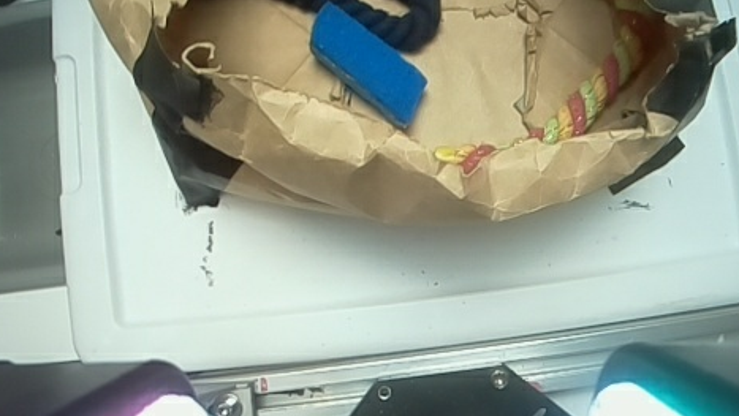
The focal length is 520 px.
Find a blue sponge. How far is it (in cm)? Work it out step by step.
Pixel: (361, 59)
Endpoints: (315, 21), (417, 106)
Size in the image = √((417 − 315)² + (106 − 21)²) = 133 px
Physical size ≈ 7.1 cm
Depth = focal length × physical size ÷ size in the image = 520 × 7.1 ÷ 133 = 27.8 cm
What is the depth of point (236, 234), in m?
0.294
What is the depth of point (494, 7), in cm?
29.5
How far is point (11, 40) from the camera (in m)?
0.319
